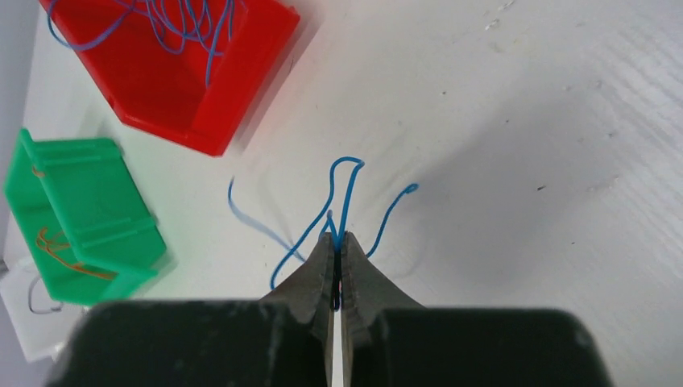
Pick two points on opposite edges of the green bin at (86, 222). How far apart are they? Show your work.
Physical size ~ 13.3 cm
Edges: (23, 236), (135, 186)
Size in the image = sqrt((135 - 23)**2 + (236 - 186)**2) = 123 px
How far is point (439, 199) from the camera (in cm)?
20.4
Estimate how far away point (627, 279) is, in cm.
16.3
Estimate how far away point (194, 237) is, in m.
0.346
